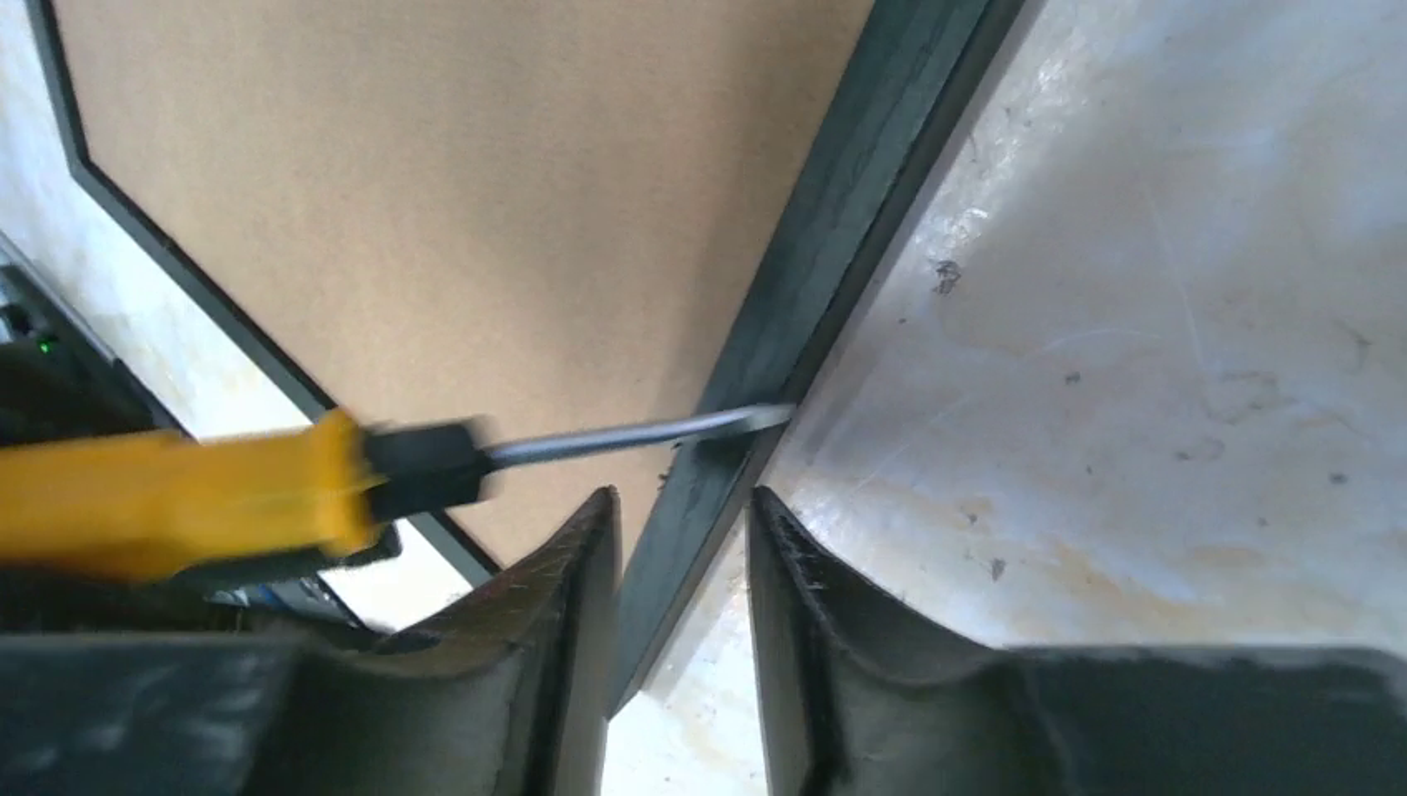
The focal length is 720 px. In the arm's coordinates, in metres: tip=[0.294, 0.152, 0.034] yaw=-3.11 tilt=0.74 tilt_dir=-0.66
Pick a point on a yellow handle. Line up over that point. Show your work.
Yellow handle: at (133, 506)
Going straight down, the gripper lands at: (710, 482)
Error right in the picture: about -0.024 m
Error up in the picture: about 0.032 m (as if seen from straight overhead; perspective puts the point's pixel below the landing spot)
Picture right, in the arm's axes = (cos(yaw), sin(yaw)) = (cos(-3.11), sin(-3.11)) = (-1.000, -0.032)
Picture up, in the arm's axes = (-sin(yaw), cos(yaw)) = (0.032, -1.000)
Move = error right * picture right + error up * picture up = -0.024 * (-1.000, -0.032) + 0.032 * (0.032, -1.000) = (0.025, -0.031) m
Goal = tip + move = (0.294, 0.152) + (0.025, -0.031) = (0.319, 0.121) m
Length of the move = sqrt(0.025^2 + (-0.031)^2) = 0.040 m
Lined up to begin with (within 0.02 m)? 0.040 >= 0.02, so no
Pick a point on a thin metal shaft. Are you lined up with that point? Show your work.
Thin metal shaft: at (740, 422)
Going straight down, the gripper lands at: (710, 482)
Error right in the picture: about 0.012 m
Error up in the picture: about 0.021 m
Picture right, in the arm's axes = (cos(yaw), sin(yaw)) = (cos(-3.11), sin(-3.11)) = (-1.000, -0.032)
Picture up, in the arm's axes = (-sin(yaw), cos(yaw)) = (0.032, -1.000)
Move = error right * picture right + error up * picture up = 0.012 * (-1.000, -0.032) + 0.021 * (0.032, -1.000) = (-0.011, -0.021) m
Goal = tip + move = (0.294, 0.152) + (-0.011, -0.021) = (0.283, 0.131) m
Length of the move = sqrt((-0.011)^2 + (-0.021)^2) = 0.024 m
Lined up (within 0.02 m)? 0.024 >= 0.02, so no
